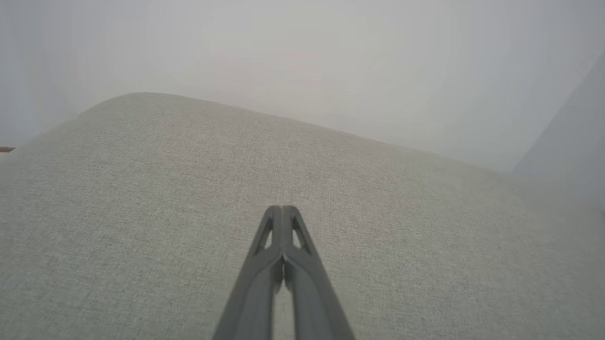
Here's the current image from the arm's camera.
Operator: How far back from the lens is the spot at (138, 146) (mm)?
Robot: around 298 mm
Operator: How far back from the lens is the spot at (146, 304) (mm)?
Robot: around 174 mm
Operator: How far back from the lens is the spot at (61, 279) (mm)?
Robot: around 172 mm
Operator: How far back from the lens is the spot at (185, 85) (mm)?
Robot: around 612 mm
Operator: How far back from the lens is the spot at (488, 291) (mm)?
Robot: around 237 mm
Operator: How far back from the lens is the spot at (448, 262) (mm)?
Robot: around 251 mm
Operator: Estimate the distance from the camera to the spot at (177, 109). Give it in mm.
Robot: around 387 mm
